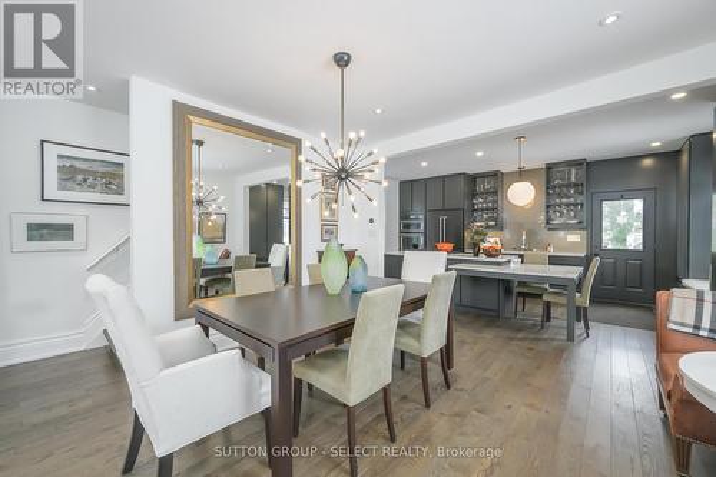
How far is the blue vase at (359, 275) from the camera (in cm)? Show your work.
Endpoints: (358, 253), (358, 293)
Physical span: about 33.1 cm
Span in the image = 293 - 253 = 40 px
Focal length: about 290 px
Depth = focal length * physical span / span in the image = 290 * 33.1 / 40 = 240.0 cm
